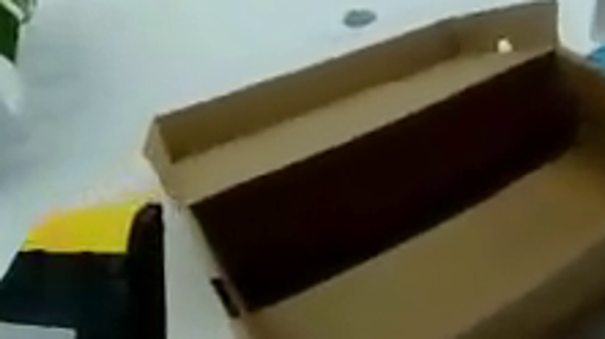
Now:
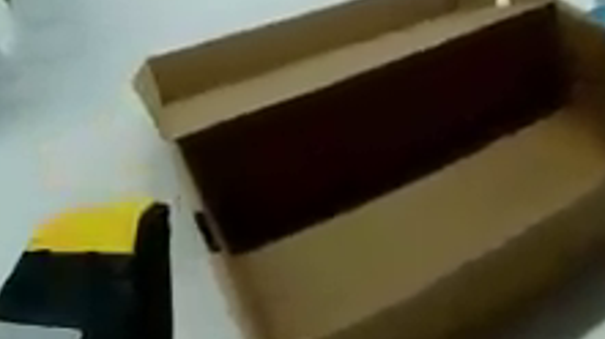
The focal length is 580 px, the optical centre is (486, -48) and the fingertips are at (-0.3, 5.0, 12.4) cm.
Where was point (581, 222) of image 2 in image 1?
[592, 271]
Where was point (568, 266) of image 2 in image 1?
[580, 313]
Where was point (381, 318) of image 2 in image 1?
out of view
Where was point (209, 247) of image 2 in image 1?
[228, 312]
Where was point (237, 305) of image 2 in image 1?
out of view
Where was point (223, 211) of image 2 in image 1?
[239, 274]
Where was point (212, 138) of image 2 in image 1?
[224, 201]
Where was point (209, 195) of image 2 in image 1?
[225, 259]
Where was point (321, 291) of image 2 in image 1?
out of view
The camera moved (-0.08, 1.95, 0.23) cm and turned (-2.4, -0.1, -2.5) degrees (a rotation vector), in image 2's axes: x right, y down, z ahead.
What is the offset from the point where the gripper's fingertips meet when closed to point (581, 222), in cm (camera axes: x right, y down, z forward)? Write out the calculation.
Same point in image 1: (592, 271)
Lens distortion: too large to triangulate
Estimated depth ≈ 27.2 cm
Right of the camera ≈ 4.9 cm
Down from the camera ≈ 13.9 cm
Offset = (right, down, depth) - fingertips = (4.9, 13.9, 27.2) - (-0.3, 5.0, 12.4) = (5.2, 8.9, 14.8) cm
Between the fingers? no
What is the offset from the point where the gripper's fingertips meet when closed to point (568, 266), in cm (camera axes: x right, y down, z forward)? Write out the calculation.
Same point in image 1: (580, 313)
Lens distortion: too large to triangulate
Estimated depth ≈ 28.8 cm
Right of the camera ≈ 4.6 cm
Down from the camera ≈ 17.6 cm
Offset = (right, down, depth) - fingertips = (4.6, 17.6, 28.8) - (-0.3, 5.0, 12.4) = (4.9, 12.6, 16.4) cm
Between the fingers? no
